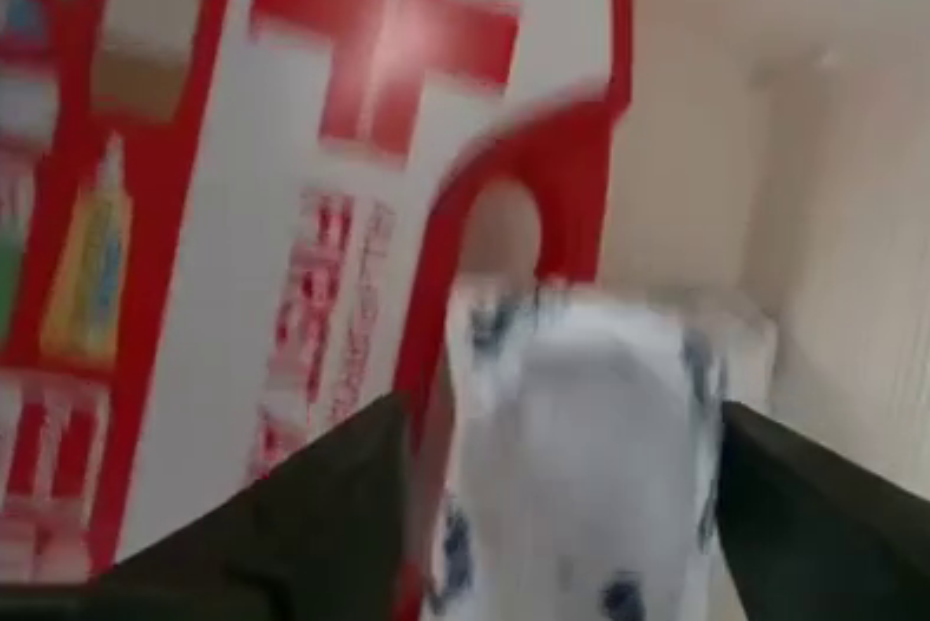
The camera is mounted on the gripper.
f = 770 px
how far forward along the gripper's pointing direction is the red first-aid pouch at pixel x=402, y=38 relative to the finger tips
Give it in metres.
0.069 metres

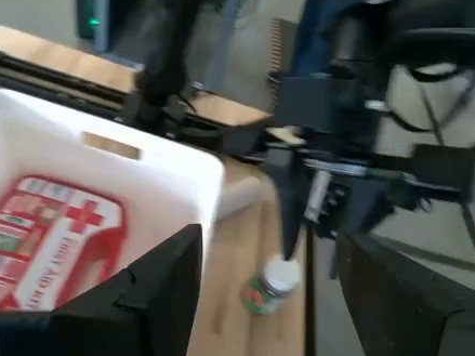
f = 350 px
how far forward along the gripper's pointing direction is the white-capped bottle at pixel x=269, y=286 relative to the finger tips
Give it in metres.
0.327 metres

